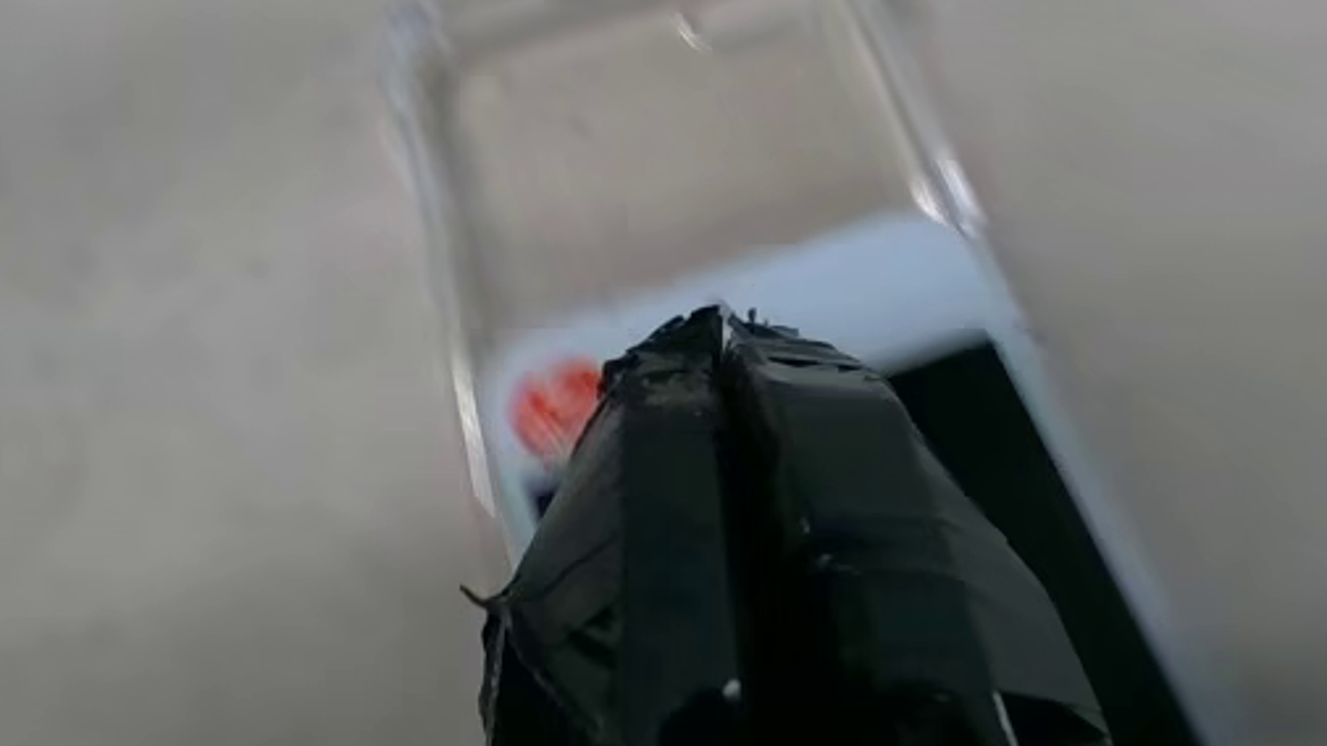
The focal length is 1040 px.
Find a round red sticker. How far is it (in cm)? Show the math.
Location: (555, 403)
Edge pixels: (526, 446), (579, 358)
Apparent span = sqrt((579 - 526)**2 + (446 - 358)**2) = 103 px
True span ~ 1.1 cm
Distance from the camera = focal length * true span / apparent span = 1040 * 1.1 / 103 = 11.1 cm
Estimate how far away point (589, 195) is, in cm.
11.8
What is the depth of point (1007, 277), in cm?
11.4
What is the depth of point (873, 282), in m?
0.111
